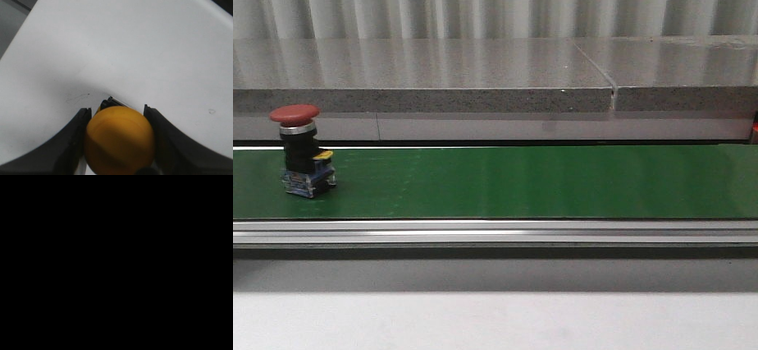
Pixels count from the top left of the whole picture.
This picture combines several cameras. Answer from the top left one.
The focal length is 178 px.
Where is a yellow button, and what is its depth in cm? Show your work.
Pixel: (120, 140)
Opposite edges: (85, 136), (153, 136)
Apparent size = 153 - 85 = 68 px
Real size ≈ 3.8 cm
Distance = focal length * real size / apparent size = 178 * 3.8 / 68 = 9.9 cm
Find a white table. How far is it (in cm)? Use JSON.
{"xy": [127, 54], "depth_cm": 20.0}
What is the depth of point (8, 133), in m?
0.174
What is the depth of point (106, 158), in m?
0.094
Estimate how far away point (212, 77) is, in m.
0.221
